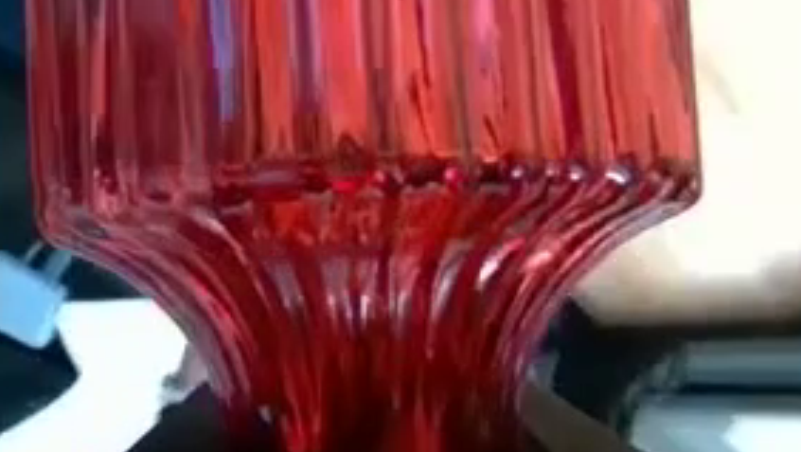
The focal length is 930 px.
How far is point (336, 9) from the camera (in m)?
0.08
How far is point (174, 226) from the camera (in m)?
0.08
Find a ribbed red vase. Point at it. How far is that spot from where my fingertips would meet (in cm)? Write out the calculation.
Where the fingertips would meet: pixel (361, 418), depth ≈ 10.9 cm
Ribbed red vase: pixel (362, 95), depth ≈ 7.6 cm
Forward = object depth - fingertip depth = 7.6 - 10.9 = -3.3 cm
Right of the fingertips ≈ -0.3 cm
Down from the fingertips ≈ -3.2 cm
Straight-line distance = sqrt(forward^2 + right^2 + down^2) = sqrt((-3.3)^2 + (-0.3)^2 + (-3.2)^2) = 4.6 cm
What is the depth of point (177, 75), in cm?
7.9
